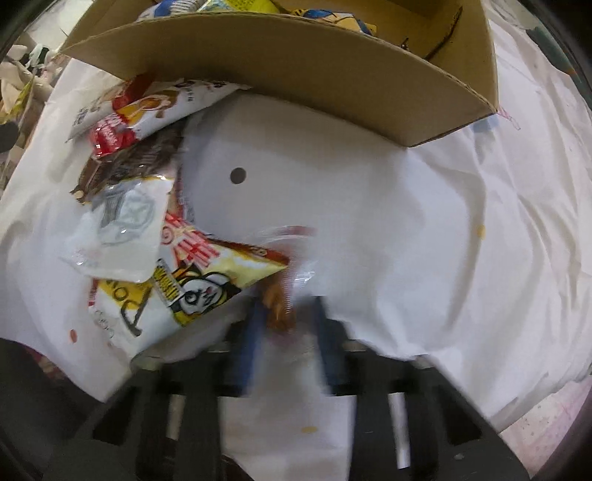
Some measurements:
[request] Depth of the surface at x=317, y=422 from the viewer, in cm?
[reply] The z-distance from the camera to the surface at x=317, y=422 is 11.1 cm.
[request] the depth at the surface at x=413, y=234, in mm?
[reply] The surface at x=413, y=234 is at a depth of 122 mm.
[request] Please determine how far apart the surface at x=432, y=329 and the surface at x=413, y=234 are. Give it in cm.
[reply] The straight-line distance between the surface at x=432, y=329 and the surface at x=413, y=234 is 6.3 cm.
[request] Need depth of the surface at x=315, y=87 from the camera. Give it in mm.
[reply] The camera sees the surface at x=315, y=87 at a depth of 108 mm.
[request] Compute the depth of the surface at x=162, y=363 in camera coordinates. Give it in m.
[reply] Relative to the camera, the surface at x=162, y=363 sits at a depth of 0.066 m.
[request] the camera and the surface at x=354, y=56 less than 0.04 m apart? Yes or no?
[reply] No.
